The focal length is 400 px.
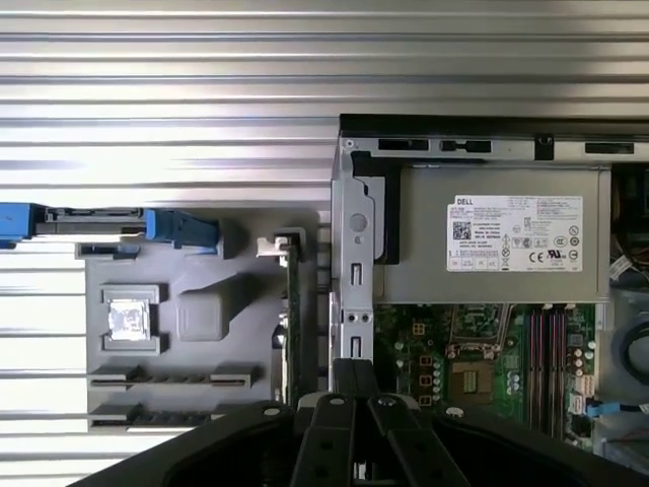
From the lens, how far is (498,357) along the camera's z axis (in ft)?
1.212

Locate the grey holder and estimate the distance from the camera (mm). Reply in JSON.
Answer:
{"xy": [194, 355], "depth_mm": 370}

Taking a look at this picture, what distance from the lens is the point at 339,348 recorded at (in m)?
0.216

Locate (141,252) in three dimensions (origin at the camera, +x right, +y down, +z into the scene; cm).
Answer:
(-17.0, 0.4, 36.8)

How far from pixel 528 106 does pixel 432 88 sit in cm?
9.3

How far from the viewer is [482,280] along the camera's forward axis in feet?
0.736

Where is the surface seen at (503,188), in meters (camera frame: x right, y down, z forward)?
(0.100, -0.034, 0.224)

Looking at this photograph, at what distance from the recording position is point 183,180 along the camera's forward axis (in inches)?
14.82

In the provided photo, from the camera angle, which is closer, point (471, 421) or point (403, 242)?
point (471, 421)

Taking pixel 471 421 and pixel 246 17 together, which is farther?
pixel 246 17

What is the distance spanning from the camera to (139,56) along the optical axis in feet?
1.229

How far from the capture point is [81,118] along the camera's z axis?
1.233ft

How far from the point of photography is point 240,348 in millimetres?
370

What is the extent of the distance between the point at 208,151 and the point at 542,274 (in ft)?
0.973

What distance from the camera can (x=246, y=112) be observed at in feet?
1.232

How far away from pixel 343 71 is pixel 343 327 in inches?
10.48

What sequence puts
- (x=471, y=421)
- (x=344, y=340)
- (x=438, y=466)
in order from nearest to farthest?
(x=438, y=466) → (x=471, y=421) → (x=344, y=340)

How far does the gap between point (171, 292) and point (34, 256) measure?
139 millimetres
